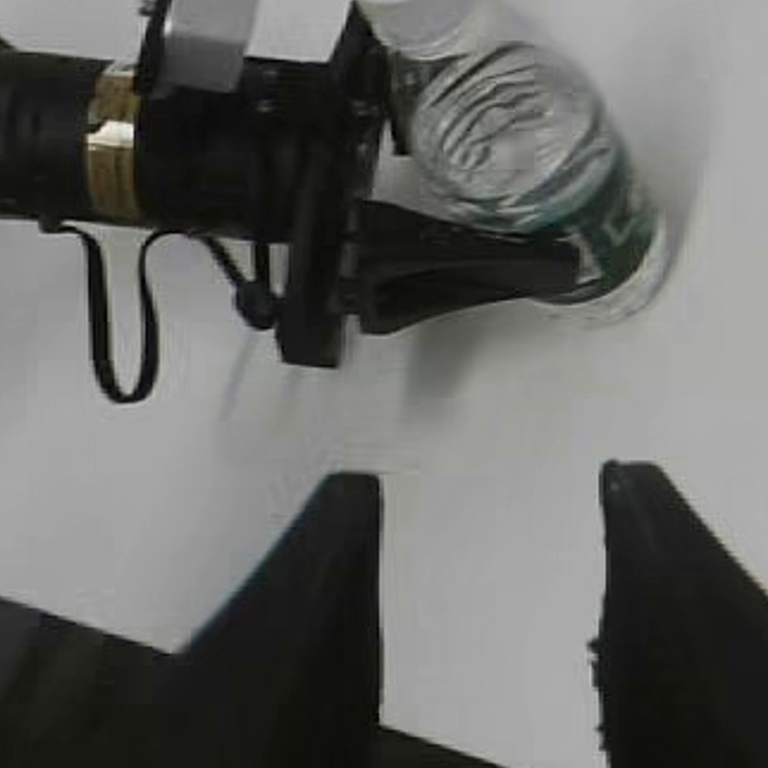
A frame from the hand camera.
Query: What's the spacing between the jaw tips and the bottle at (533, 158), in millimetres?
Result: roughly 230 mm
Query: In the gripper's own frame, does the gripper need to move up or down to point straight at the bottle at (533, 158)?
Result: down
